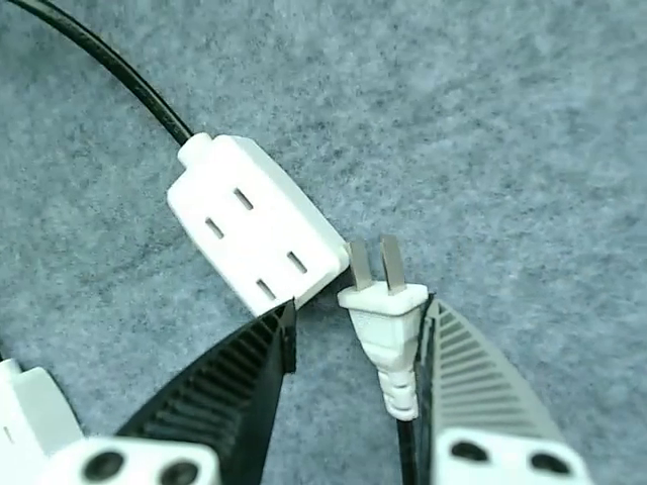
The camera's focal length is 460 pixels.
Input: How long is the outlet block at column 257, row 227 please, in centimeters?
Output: Around 6 centimetres.
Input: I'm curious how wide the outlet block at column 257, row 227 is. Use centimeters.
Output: Around 3 centimetres.
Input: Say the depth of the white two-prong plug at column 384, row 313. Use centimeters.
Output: Around 12 centimetres.
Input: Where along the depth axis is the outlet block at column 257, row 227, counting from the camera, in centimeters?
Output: Around 12 centimetres.
